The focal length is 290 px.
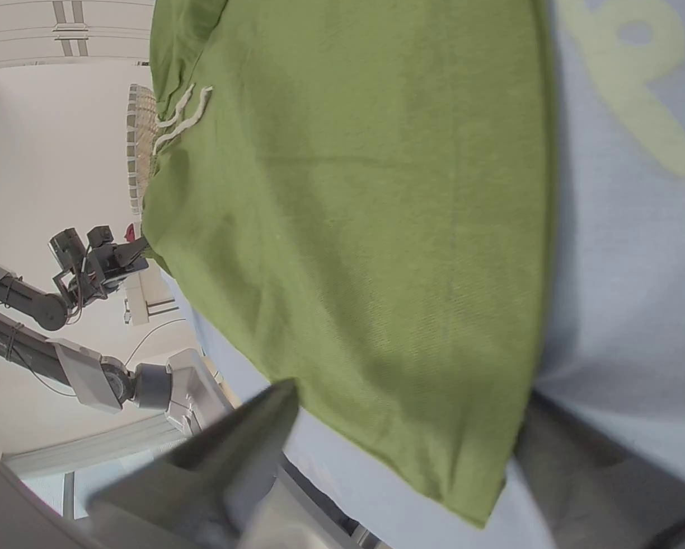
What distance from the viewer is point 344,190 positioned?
9.9cm

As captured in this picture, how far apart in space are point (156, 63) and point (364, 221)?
39.3cm

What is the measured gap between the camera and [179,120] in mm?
317

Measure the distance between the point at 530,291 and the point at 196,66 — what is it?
0.331 meters

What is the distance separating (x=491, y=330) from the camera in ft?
0.224

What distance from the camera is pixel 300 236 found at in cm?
11.6

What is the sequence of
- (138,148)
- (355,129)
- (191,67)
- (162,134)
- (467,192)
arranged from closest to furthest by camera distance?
(467,192) < (355,129) < (191,67) < (162,134) < (138,148)

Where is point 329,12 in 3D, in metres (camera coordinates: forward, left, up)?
(0.085, 0.008, 0.099)

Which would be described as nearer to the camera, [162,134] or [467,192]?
[467,192]

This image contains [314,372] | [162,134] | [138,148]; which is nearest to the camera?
[314,372]

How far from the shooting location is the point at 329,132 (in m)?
0.098

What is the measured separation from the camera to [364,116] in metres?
0.084

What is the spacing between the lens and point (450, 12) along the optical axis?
2.02 inches

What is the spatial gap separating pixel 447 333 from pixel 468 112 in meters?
0.060

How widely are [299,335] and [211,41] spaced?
252 millimetres

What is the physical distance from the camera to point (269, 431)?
85 millimetres

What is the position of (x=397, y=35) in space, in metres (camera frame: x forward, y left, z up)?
(0.066, -0.014, 0.069)

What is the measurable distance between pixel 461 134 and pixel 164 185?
34.4 centimetres

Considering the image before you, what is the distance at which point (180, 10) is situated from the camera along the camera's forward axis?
179mm

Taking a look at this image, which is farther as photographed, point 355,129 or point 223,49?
point 223,49

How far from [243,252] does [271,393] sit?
0.108 metres

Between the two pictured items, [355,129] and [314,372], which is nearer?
[355,129]

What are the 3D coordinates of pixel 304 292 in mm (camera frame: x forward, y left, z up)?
(123, 16, -8)
